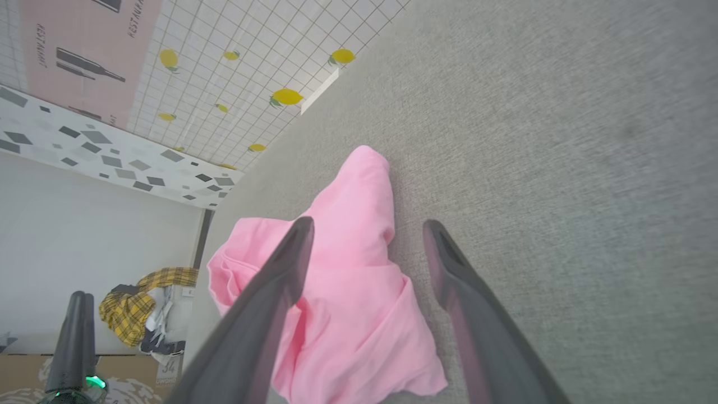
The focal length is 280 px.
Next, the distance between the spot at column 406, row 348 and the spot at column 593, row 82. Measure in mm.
165 millimetres
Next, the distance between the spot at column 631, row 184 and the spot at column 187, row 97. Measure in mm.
1169 millimetres
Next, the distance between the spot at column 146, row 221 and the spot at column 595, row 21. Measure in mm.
2278 millimetres
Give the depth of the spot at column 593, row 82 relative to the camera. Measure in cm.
13.5 centimetres
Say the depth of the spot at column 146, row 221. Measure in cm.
180.5 centimetres
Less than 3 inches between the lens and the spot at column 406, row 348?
no
